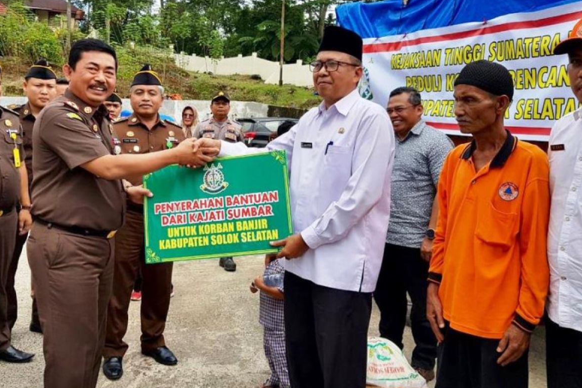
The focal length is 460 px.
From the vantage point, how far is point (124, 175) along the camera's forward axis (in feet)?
7.67

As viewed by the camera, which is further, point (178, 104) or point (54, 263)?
point (178, 104)

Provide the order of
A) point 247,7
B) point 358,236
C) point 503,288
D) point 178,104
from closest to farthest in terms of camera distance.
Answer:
point 503,288 → point 358,236 → point 178,104 → point 247,7

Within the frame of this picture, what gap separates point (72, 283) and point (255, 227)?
978mm

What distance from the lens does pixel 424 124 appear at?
361cm

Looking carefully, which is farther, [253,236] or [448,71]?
[448,71]

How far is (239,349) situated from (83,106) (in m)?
2.34

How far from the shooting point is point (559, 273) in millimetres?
1805

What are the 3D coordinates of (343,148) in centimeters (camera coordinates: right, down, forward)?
(25, -22, 226)

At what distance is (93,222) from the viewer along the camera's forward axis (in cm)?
242

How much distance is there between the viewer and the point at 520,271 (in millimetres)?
1902

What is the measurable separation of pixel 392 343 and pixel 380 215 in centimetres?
111

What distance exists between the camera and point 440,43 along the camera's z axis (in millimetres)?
4115

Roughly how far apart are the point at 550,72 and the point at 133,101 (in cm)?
311

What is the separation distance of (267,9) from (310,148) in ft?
129

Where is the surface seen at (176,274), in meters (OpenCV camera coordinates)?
(-1.44, 1.01, 5.81)

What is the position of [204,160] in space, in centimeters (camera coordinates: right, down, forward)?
(-44, -17, 237)

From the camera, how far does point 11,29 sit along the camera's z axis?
19032 mm

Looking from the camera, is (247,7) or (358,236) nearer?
(358,236)

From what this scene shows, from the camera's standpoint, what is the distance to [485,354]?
194 cm

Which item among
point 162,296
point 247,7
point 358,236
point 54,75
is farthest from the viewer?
point 247,7

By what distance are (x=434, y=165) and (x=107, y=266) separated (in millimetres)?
2342

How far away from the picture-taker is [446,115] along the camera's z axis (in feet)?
13.4
